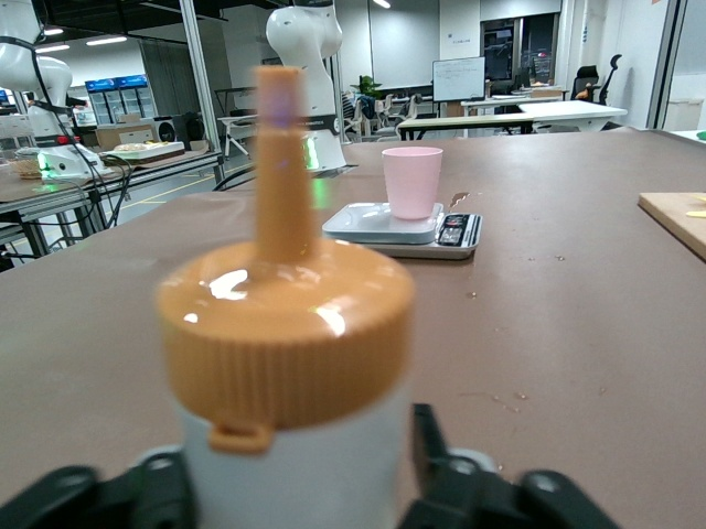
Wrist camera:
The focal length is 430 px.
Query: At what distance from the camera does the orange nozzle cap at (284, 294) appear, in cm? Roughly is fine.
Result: 9 cm
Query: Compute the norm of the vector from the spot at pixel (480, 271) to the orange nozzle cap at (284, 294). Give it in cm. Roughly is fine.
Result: 41 cm
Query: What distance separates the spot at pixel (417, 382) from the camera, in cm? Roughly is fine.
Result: 30 cm
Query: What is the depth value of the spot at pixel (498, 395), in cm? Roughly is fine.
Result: 29 cm
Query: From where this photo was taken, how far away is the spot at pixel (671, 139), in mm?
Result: 1275 mm
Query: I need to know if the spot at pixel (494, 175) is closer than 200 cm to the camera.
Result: yes
